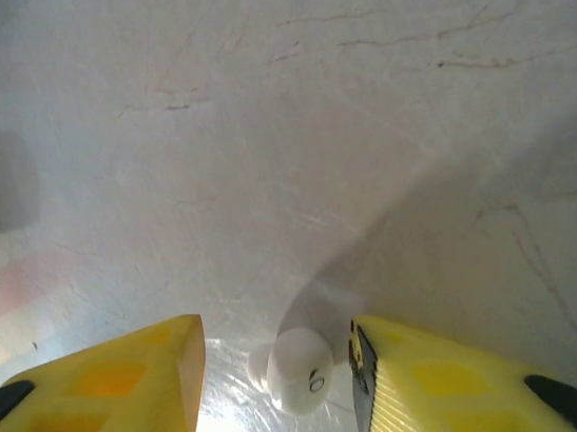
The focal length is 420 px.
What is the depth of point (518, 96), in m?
0.064
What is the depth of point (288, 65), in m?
0.087
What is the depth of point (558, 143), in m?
0.063
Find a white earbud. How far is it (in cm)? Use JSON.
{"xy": [301, 374], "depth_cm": 9.5}
